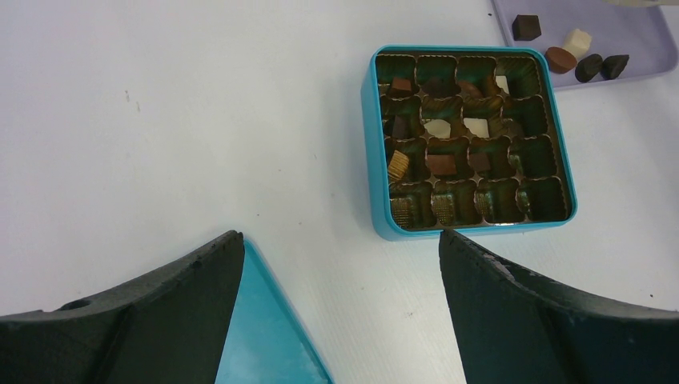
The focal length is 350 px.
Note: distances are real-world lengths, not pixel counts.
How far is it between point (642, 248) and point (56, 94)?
63.8 centimetres

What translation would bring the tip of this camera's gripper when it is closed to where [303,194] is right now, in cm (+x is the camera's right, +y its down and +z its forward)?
(-3.9, -1.8, 19.9)

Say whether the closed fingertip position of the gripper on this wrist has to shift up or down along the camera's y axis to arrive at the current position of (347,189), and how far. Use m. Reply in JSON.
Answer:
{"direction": "up", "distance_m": 0.023}

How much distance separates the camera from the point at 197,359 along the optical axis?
10.0 centimetres

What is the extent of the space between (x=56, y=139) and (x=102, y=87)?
66 millimetres

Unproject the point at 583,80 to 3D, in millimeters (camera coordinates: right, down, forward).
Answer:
(288, -136, 414)

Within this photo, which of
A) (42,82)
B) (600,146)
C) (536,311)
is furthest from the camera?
(600,146)

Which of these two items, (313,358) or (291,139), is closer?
(313,358)

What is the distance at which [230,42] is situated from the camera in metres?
0.375

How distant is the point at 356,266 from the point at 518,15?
0.347 m

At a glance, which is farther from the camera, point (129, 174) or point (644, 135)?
point (644, 135)

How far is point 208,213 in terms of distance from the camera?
1.091ft

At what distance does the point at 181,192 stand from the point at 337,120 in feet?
0.567

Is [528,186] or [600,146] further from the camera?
[600,146]

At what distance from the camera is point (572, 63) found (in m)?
0.399

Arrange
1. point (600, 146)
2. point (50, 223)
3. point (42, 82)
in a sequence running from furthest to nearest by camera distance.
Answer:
point (600, 146) > point (42, 82) > point (50, 223)

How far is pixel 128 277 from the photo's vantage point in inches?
12.26

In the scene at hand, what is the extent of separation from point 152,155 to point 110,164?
39 mm

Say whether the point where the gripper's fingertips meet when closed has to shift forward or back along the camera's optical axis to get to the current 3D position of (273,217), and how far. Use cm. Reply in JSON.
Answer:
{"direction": "forward", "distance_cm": 19.0}

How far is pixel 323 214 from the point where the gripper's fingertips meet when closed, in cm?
19.8

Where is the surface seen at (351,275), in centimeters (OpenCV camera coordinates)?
(0.7, 8.0, 33.6)

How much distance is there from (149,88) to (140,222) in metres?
0.139

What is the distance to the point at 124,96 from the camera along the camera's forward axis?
34.7 cm

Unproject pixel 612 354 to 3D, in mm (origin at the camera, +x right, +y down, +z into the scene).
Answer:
(42, 25, 53)

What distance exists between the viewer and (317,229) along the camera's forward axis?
34.2 cm

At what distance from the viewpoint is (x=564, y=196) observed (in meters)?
0.323

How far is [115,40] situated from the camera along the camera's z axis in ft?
1.178
